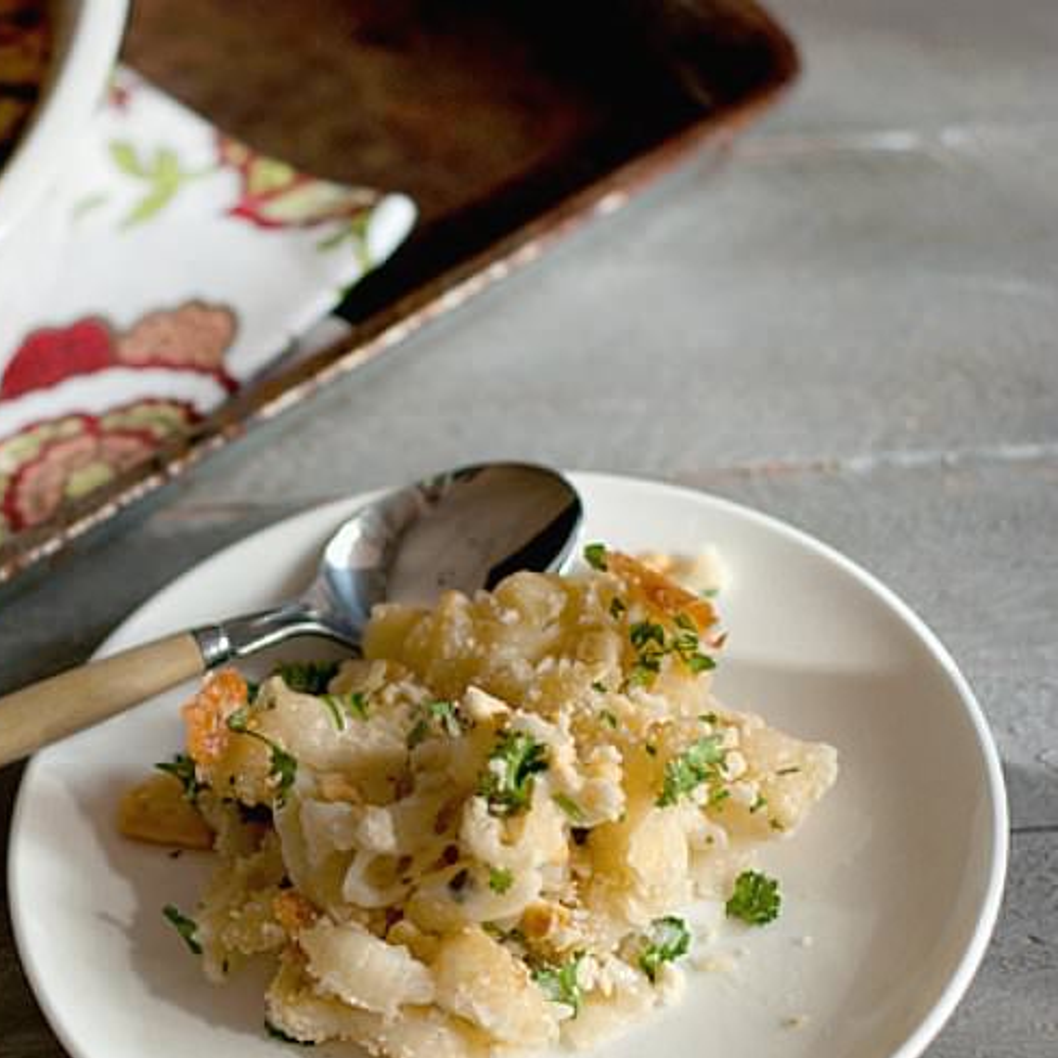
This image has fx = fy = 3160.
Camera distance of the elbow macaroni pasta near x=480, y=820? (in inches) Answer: 23.9
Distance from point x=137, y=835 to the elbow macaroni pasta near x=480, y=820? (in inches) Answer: 3.9
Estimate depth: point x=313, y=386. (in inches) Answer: 31.5
